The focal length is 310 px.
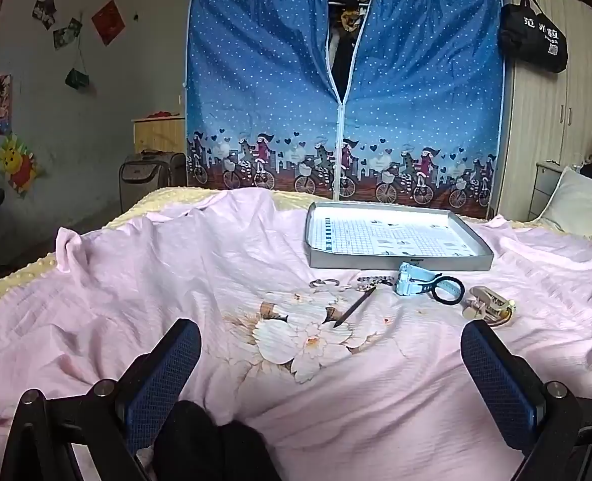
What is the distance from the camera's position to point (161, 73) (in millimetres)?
2412

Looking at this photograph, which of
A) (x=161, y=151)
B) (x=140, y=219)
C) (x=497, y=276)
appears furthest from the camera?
(x=161, y=151)

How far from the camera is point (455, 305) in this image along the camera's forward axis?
15.53 inches

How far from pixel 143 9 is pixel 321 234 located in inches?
119.73

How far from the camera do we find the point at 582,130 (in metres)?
1.026

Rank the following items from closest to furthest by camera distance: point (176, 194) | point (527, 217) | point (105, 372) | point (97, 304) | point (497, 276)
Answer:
1. point (105, 372)
2. point (97, 304)
3. point (497, 276)
4. point (176, 194)
5. point (527, 217)

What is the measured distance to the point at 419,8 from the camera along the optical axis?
1003 mm

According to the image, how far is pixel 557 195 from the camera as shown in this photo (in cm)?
85.7

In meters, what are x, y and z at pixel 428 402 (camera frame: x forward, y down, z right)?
(0.241, 0.154, 0.120)

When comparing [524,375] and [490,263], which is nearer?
[524,375]

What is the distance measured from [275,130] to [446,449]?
1.331 metres

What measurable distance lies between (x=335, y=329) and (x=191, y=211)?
41.9cm

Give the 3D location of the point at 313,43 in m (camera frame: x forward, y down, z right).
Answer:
(1.155, -0.860, 0.058)

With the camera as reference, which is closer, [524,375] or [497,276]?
[524,375]

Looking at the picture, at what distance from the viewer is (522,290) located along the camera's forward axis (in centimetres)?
40.8

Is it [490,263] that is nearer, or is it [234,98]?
[490,263]

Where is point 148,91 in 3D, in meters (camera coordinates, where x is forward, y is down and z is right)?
(2.404, -1.359, -1.420)

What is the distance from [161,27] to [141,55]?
0.322 meters

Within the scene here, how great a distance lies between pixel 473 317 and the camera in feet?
1.178

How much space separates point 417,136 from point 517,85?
63.4 cm

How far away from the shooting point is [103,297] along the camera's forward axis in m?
0.328

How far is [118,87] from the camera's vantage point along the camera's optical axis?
6.885 ft

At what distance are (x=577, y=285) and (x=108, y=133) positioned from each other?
2880 mm
